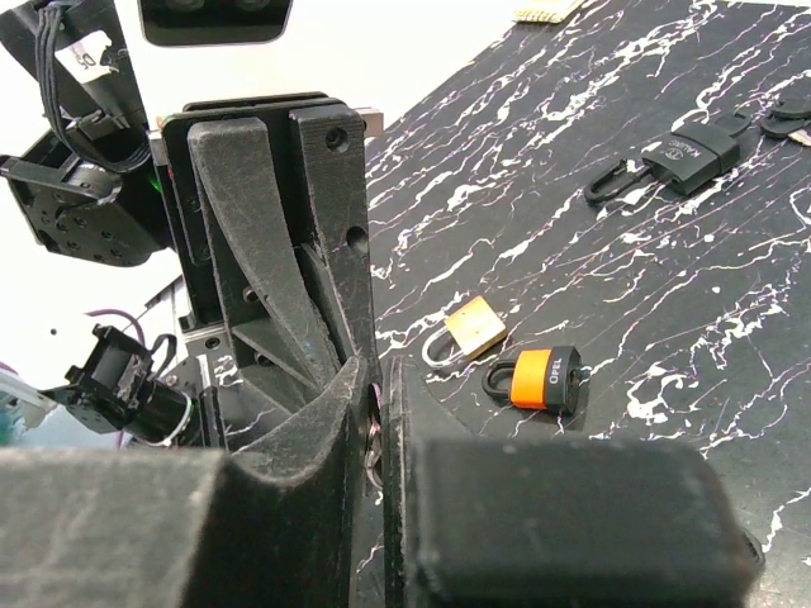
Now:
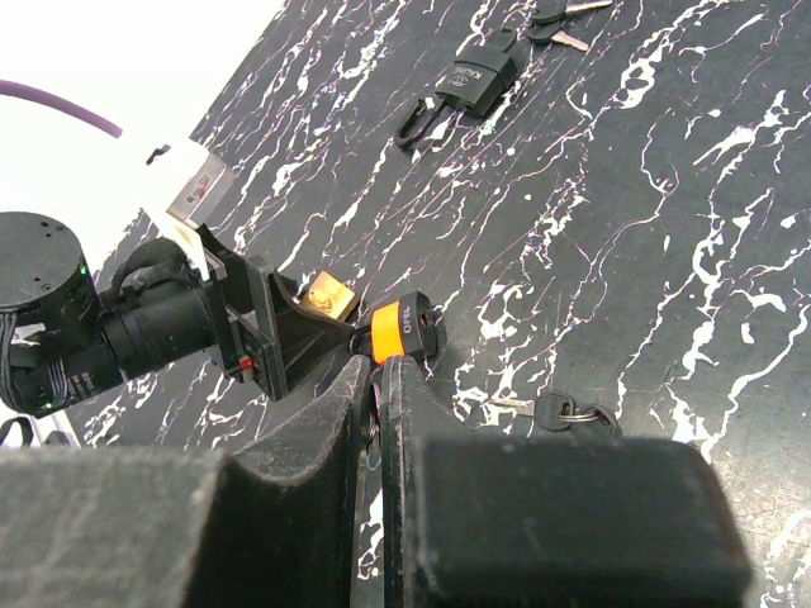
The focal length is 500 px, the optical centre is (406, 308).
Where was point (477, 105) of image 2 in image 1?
[685, 183]
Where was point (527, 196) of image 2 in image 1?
[716, 289]
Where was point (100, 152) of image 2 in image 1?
hidden
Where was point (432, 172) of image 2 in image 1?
[616, 235]
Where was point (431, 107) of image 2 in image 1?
[632, 170]
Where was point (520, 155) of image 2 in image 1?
[718, 244]
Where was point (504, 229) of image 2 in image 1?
[681, 314]
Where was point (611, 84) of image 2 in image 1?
out of view
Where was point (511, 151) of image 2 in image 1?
[709, 238]
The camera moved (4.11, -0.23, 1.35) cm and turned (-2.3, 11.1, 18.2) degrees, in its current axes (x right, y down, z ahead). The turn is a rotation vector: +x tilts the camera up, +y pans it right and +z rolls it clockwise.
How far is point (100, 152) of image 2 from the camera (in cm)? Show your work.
Match in image 1: hidden, so can't triangulate
Estimated depth ≈ 65.2 cm
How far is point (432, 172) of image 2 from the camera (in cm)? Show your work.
Match in image 1: (616, 235)
Lens distortion: small
Corrected for the turn = (616, 235) rotated by (2.3, -11.1, -18.2) degrees = (478, 175)
Disparity in x = 478 - 432 = 46 px
Pixels from centre = 478 - 406 = 72 px
Depth = (focal length * move right - pixels from centre * move ahead) / disparity = (500 * 4.11 - 72 * 1.35) / 46 = (2055 - 97.2) / 46 = 1957.8 / 46 = 42.6 cm
